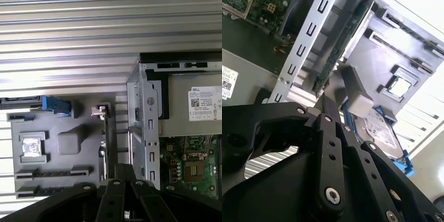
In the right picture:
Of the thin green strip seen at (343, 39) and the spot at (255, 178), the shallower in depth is the spot at (255, 178).
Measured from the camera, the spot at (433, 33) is 13.4 inches away.
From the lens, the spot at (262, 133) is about 3.5 inches away.
